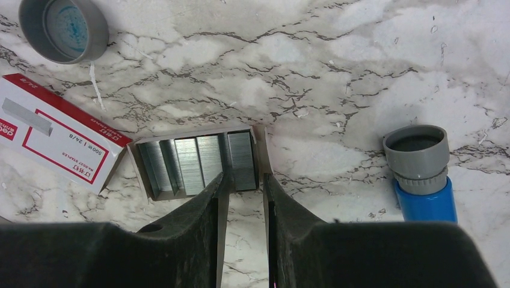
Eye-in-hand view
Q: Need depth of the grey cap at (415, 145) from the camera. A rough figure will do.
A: 5 in
